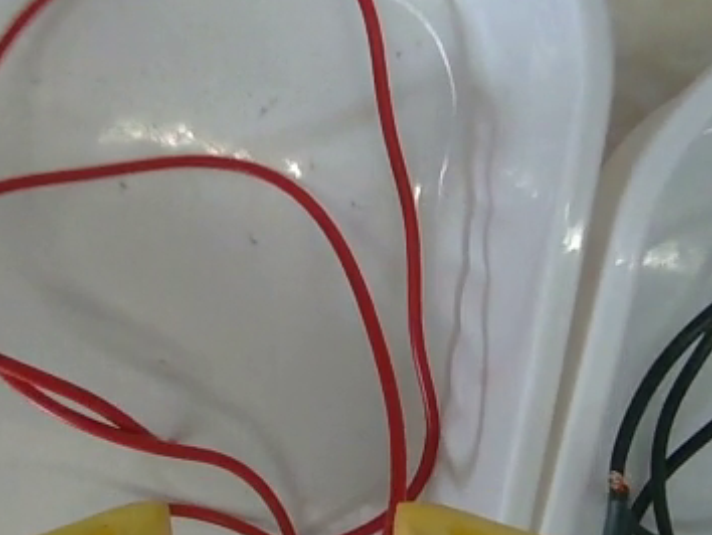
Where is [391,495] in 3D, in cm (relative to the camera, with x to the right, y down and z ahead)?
(0.9, 5.8, 20.5)

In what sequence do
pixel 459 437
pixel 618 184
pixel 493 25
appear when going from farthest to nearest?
pixel 459 437 > pixel 493 25 > pixel 618 184

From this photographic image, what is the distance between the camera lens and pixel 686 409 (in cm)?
20.1

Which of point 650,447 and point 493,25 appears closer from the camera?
point 493,25

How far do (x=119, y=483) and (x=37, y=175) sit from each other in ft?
0.276

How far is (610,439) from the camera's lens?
19.9 centimetres

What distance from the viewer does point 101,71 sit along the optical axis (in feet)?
0.630

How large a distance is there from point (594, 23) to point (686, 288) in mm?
90

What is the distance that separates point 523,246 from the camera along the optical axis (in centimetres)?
15.3

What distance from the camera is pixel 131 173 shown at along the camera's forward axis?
196 millimetres

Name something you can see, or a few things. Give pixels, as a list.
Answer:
- red cable [373,53]

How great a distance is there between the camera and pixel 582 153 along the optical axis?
0.440ft

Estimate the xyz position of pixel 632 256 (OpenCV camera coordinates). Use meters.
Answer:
(0.045, -0.002, 0.135)

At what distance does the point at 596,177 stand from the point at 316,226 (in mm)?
80

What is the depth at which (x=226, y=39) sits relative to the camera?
19.0cm

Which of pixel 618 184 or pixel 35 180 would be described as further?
pixel 35 180

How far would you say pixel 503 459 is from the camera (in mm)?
147

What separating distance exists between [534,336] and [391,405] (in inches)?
2.73
